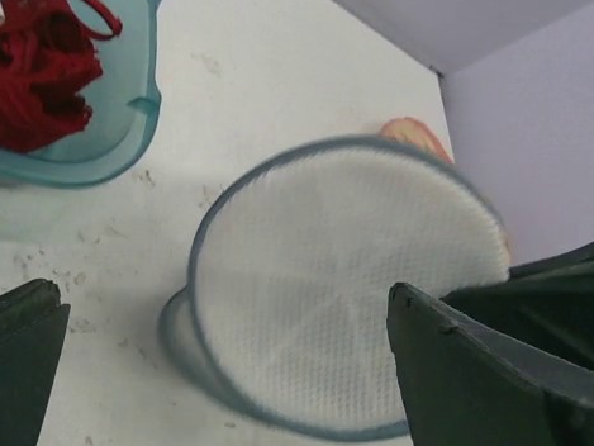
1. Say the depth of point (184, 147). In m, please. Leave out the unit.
0.478
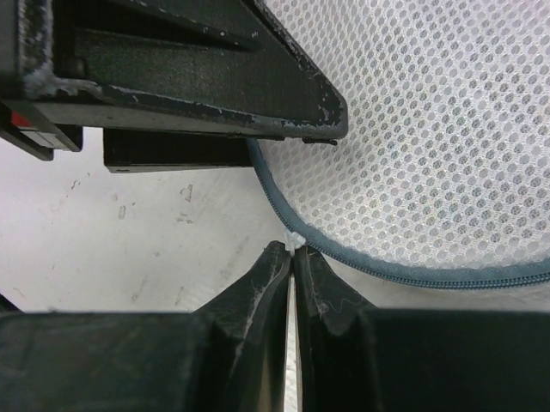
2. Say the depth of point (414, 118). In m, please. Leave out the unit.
0.125
